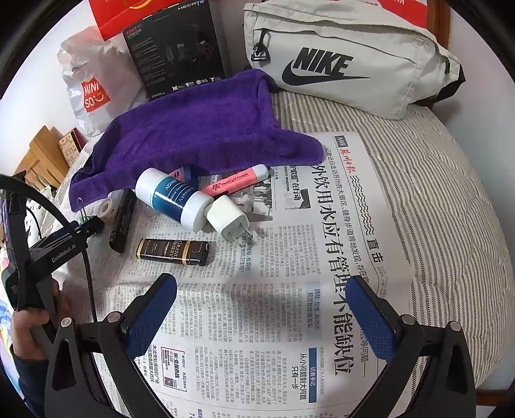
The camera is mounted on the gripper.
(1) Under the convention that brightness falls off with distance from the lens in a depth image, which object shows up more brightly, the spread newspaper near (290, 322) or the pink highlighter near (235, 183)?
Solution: the spread newspaper
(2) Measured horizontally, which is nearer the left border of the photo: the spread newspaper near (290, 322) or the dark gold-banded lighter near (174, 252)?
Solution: the dark gold-banded lighter
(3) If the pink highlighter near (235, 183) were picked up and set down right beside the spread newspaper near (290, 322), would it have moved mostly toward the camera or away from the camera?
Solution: toward the camera
